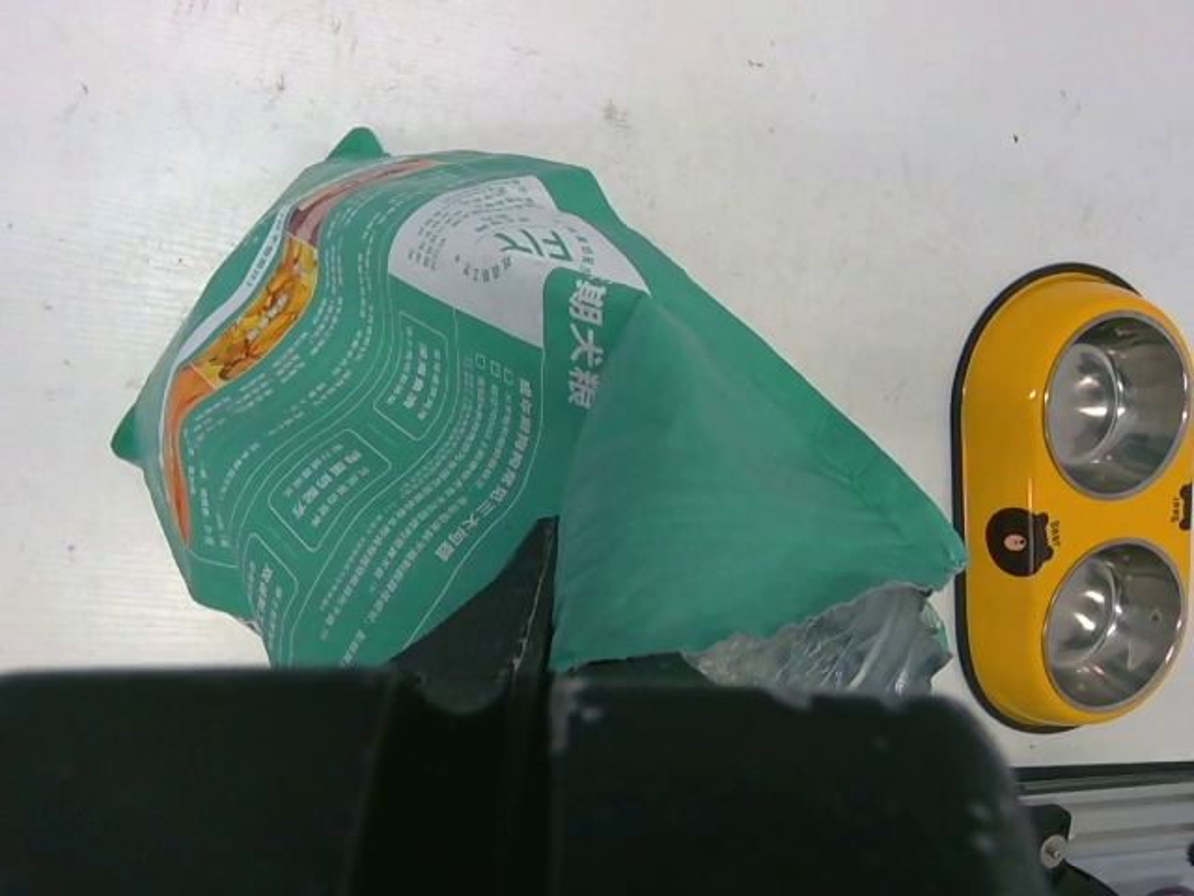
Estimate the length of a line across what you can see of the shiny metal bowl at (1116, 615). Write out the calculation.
Real span ≈ 13.3 cm
Opposite edges: (1065, 698), (1160, 555)
Span in the image = √((1160 - 1065)² + (698 - 555)²) = 172 px
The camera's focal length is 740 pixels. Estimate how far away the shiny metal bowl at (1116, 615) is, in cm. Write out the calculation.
Depth = focal length × real span / span in the image = 740 × 13.3 / 172 = 57.2 cm
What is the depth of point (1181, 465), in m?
0.56
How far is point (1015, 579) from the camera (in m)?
0.54
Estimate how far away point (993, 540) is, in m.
0.55
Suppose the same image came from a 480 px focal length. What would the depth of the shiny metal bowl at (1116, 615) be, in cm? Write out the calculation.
Depth = focal length × real span / span in the image = 480 × 13.3 / 172 = 37.1 cm
